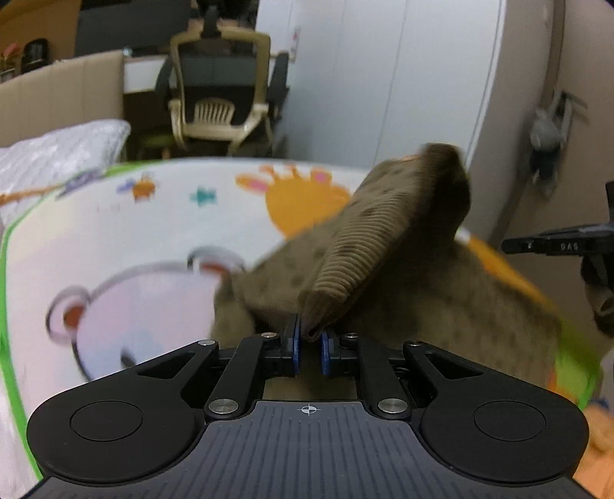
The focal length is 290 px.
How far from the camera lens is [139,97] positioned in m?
1.10

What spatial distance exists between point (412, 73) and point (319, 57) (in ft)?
1.90

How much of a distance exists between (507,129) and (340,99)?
0.70 m

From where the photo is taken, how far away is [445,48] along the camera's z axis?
2.085ft

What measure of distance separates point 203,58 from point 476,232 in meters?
1.43

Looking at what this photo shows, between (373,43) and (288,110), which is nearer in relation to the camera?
(373,43)

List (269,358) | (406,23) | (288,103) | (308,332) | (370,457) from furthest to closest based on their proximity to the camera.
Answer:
(288,103), (406,23), (308,332), (269,358), (370,457)

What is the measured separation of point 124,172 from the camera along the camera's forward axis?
1.335ft

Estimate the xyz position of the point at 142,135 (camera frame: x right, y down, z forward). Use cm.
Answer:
(-90.7, -65.5, 128.9)

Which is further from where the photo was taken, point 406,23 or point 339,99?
point 339,99

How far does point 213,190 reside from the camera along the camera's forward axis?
0.41 metres

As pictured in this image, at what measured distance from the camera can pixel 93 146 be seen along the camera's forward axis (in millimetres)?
596

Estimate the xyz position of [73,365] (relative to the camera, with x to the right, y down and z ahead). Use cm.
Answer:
(-17.9, 8.5, 15.2)

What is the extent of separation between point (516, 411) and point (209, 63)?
149.1 centimetres

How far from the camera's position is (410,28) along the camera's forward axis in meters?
0.70

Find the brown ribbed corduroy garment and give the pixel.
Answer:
(383, 245)

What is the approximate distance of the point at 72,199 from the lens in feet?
1.06

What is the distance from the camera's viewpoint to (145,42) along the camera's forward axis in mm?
1023
